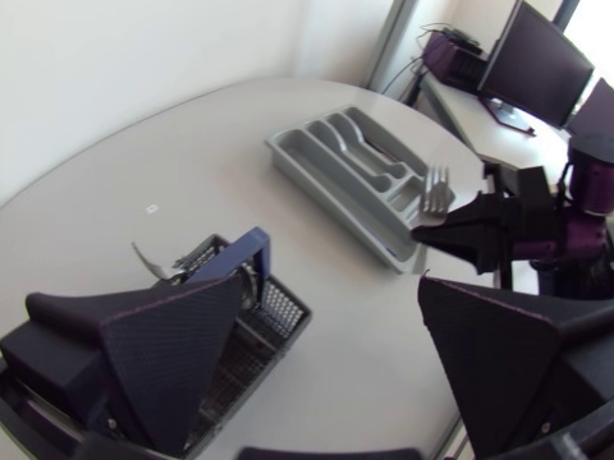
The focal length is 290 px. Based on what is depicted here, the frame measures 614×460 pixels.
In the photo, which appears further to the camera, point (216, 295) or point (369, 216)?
point (369, 216)

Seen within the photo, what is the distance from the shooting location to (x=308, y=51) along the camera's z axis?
870mm

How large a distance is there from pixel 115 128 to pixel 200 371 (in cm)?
69.9

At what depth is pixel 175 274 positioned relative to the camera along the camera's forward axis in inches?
11.43

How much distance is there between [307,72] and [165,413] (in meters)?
1.089

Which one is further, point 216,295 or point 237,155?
point 237,155

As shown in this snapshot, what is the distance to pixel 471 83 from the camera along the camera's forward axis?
107.3 centimetres

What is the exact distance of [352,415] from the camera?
0.344m

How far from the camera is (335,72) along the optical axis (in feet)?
3.522

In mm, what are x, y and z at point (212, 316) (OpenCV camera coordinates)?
(-29, 27, 85)

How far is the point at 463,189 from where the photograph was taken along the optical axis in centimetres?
67.0

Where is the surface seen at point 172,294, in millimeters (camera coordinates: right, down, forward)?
(-34, 17, 67)

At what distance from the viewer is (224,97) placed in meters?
0.691

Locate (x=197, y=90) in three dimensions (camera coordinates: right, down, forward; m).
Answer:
(-0.300, -0.367, 0.673)

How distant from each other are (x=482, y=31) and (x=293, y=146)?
6.001 feet

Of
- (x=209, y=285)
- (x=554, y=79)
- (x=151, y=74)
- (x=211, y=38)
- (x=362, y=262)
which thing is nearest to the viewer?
(x=209, y=285)

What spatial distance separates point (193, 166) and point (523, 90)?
51.07 inches

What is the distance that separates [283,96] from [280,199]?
37.6 centimetres

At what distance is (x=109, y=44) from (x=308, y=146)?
0.493 meters

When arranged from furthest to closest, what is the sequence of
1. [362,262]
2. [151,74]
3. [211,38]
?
[211,38] > [151,74] > [362,262]

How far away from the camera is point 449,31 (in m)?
0.983

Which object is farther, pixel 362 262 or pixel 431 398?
pixel 362 262

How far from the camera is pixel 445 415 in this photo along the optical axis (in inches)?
13.90
